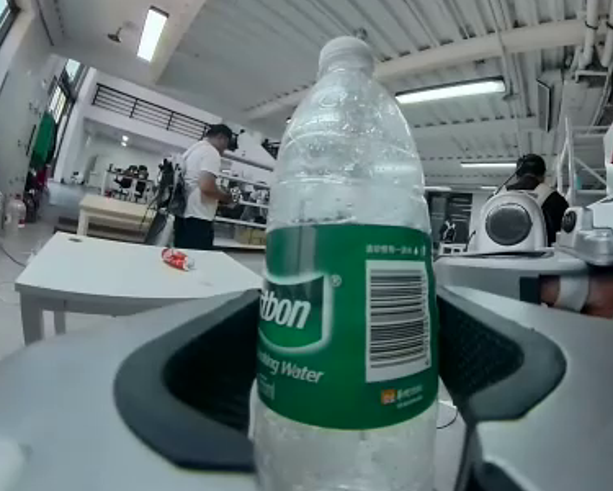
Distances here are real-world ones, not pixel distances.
point [214, 53] to point [272, 94] dist: 1.2 m
farther from camera (point [244, 77] vs point [277, 100]): Point [277, 100]
point [272, 94] distance from lens: 3.6 m
straight-line distance point [244, 77] to point [564, 233]: 4.0 m
